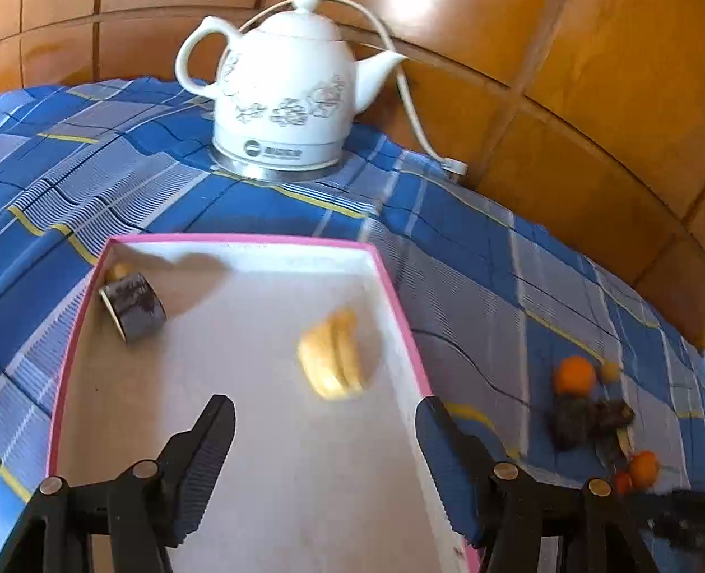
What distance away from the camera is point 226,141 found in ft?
1.033

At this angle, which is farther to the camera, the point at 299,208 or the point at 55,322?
the point at 299,208

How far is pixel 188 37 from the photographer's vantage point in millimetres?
421

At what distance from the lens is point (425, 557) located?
0.136 m

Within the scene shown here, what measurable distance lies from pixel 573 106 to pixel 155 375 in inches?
21.99

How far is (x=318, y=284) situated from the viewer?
24.5 centimetres

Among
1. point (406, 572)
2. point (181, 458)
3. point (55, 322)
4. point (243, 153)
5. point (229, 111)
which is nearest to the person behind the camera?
point (181, 458)

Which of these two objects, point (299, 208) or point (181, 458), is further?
point (299, 208)

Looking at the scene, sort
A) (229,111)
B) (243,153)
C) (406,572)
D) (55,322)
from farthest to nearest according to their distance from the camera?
1. (243,153)
2. (229,111)
3. (55,322)
4. (406,572)

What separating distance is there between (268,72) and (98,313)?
0.244 m

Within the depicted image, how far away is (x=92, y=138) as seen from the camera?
321 millimetres

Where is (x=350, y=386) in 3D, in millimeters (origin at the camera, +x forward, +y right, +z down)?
(177, -1, 53)

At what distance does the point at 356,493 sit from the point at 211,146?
37.2 centimetres

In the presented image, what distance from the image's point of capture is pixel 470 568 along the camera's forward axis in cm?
11.6

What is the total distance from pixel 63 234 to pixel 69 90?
0.518 m

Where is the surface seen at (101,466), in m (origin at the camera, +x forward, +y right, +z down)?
(0.119, -0.123, 0.088)

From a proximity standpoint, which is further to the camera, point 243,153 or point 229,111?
point 243,153

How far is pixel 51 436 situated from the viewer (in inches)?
3.82

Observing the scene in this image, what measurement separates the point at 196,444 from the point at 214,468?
1.1cm

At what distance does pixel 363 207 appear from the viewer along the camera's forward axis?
1.041 feet

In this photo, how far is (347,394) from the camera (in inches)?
7.00

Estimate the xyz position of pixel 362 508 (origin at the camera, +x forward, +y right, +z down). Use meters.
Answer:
(0.148, 0.007, 0.112)

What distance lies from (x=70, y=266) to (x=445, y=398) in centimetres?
27.4
